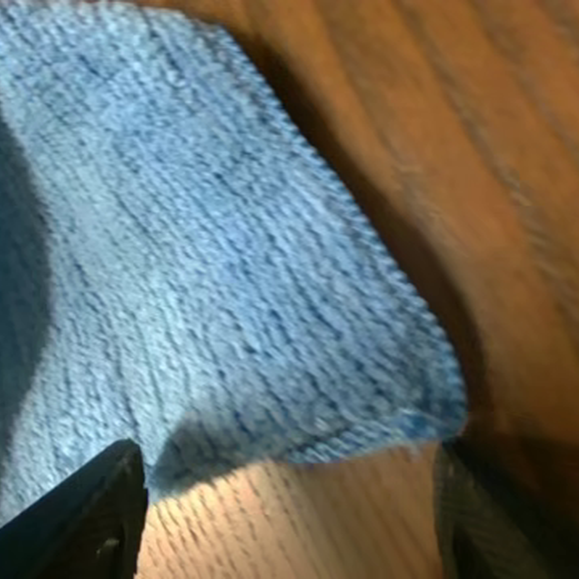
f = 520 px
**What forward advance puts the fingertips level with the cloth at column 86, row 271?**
1.9in

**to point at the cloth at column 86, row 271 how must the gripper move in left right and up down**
2.0in to the left / 0.8in up

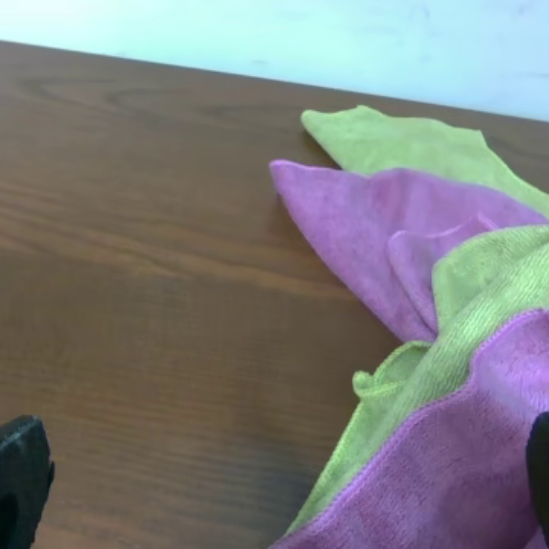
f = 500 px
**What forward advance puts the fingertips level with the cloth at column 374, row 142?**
15.0in

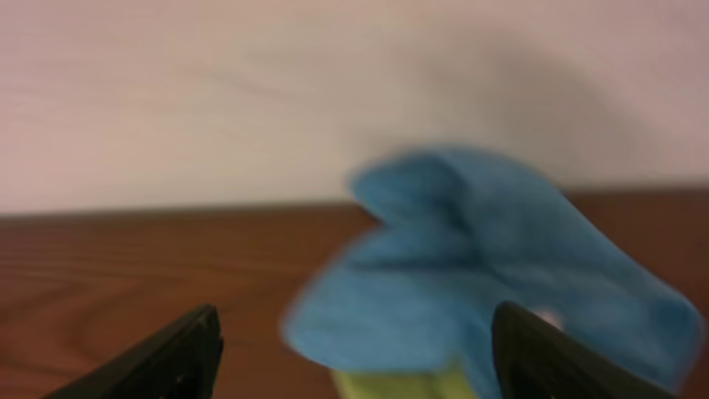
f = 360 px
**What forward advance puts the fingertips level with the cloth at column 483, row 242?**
6.7in

